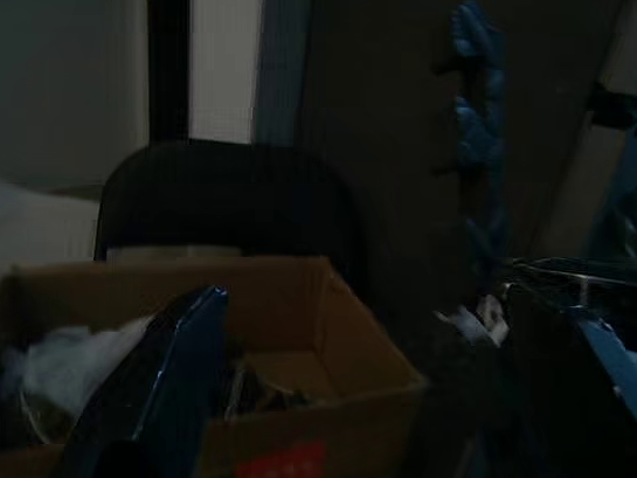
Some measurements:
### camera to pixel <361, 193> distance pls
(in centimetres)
Around 83.9 cm.

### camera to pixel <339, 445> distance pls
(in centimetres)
Around 50.2 cm.

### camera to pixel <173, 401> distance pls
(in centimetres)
Around 7.8 cm.

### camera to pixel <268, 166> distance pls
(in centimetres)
Around 79.7 cm.

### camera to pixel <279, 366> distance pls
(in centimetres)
Around 77.4 cm.

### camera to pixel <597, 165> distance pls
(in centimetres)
Around 61.5 cm.

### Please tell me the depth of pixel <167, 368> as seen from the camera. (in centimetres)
Around 7.8 cm.

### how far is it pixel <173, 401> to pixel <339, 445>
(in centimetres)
Around 46.8 cm.

